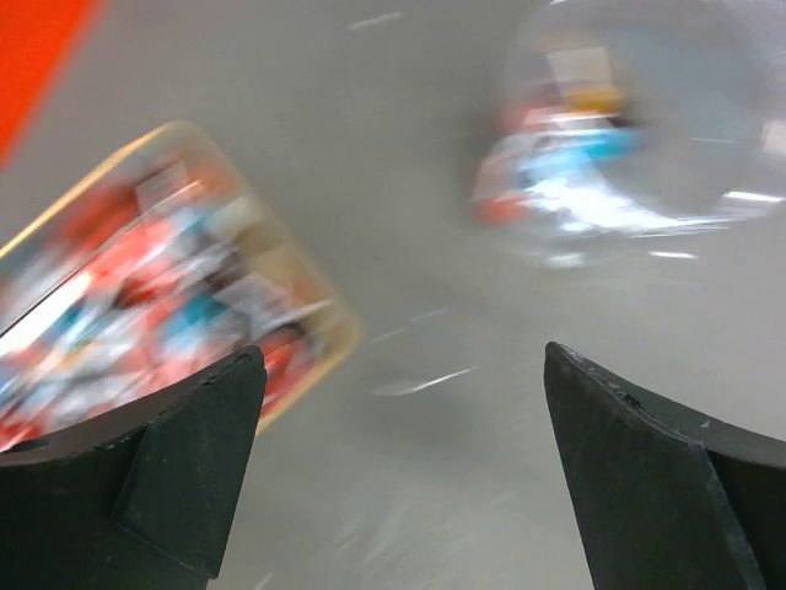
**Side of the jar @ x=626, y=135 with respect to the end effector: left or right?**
right

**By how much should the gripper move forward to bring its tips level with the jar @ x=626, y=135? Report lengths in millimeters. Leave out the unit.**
131

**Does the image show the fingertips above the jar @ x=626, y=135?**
no

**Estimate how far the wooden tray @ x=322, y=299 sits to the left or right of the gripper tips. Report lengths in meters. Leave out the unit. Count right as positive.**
-0.038

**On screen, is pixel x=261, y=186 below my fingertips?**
no

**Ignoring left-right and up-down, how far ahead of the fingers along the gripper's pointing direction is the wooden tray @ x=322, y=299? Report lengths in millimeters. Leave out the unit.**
65

